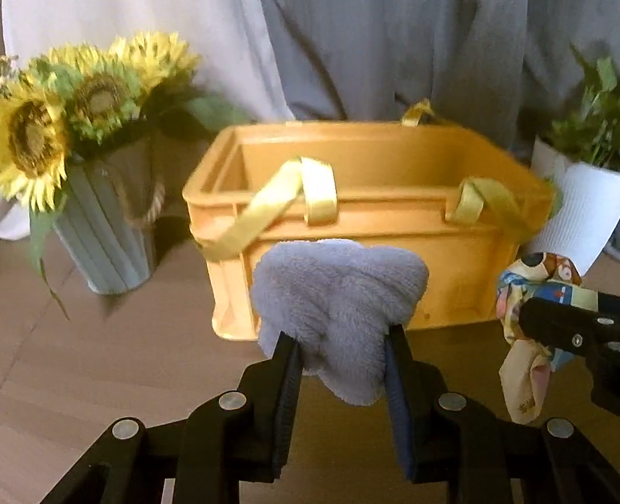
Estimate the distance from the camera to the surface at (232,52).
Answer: 14.4 inches
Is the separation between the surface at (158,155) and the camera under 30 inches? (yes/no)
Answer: yes
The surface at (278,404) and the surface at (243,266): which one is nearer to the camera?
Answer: the surface at (278,404)
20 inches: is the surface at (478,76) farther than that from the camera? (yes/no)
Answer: no
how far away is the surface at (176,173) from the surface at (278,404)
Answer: 17.3 inches
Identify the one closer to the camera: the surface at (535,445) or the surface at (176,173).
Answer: the surface at (535,445)
